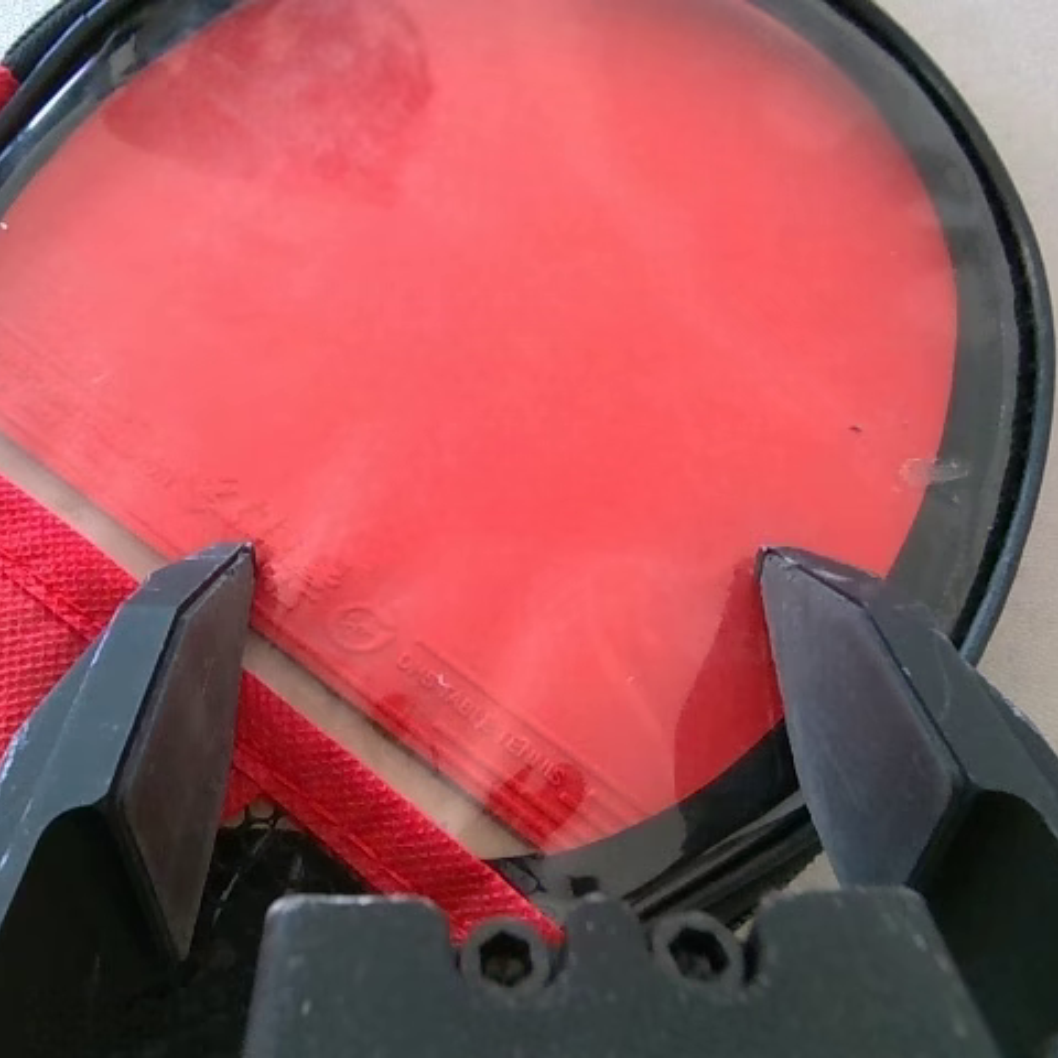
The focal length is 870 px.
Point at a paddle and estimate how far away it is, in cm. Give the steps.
Position in the image: (494, 355)
Opposite edges: (167, 55), (798, 543)
Size in the image = √((798 - 167)² + (543 - 55)²) = 798 px
Actual size ≈ 13.8 cm
Distance from the camera = focal length · actual size / size in the image = 870 · 13.8 / 798 = 15.0 cm
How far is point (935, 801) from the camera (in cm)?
7.8
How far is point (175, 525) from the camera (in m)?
0.135
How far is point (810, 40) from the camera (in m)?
0.159
